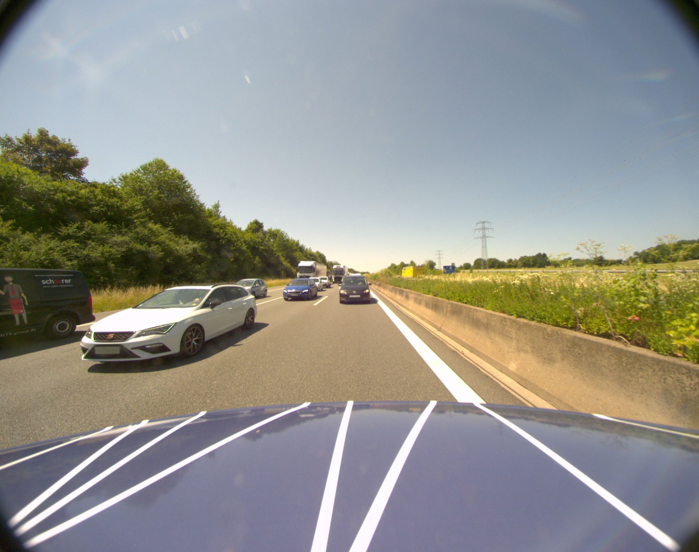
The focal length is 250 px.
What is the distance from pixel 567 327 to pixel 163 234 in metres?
30.2

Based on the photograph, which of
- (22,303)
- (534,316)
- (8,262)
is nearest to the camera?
(534,316)

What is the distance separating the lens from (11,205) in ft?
47.7

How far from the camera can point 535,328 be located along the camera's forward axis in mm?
3543

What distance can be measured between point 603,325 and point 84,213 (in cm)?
2746

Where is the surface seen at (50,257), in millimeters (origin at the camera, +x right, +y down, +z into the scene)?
(-16935, -1202, 13831)

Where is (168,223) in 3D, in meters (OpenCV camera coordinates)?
(-20.24, -6.17, 27.27)

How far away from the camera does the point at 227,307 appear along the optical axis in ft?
21.0

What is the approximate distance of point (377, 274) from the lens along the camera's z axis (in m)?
32.1

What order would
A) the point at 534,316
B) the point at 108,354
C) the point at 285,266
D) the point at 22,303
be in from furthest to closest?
the point at 285,266 > the point at 22,303 > the point at 108,354 > the point at 534,316

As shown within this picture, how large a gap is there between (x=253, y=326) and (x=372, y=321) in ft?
13.4

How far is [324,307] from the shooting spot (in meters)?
13.3

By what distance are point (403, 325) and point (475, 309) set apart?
310 cm

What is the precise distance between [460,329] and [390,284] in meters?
12.1

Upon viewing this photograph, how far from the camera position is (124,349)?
4.11m

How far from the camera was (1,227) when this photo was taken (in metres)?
13.4

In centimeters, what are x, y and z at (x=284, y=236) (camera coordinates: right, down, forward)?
(-1974, -1265, 7312)

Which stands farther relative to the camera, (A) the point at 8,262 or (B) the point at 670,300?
(A) the point at 8,262

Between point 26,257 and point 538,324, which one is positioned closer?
point 538,324

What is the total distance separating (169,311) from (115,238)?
17955 mm

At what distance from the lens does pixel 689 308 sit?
253 cm

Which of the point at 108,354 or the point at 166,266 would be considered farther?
the point at 166,266

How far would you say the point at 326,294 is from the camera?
22.5 metres
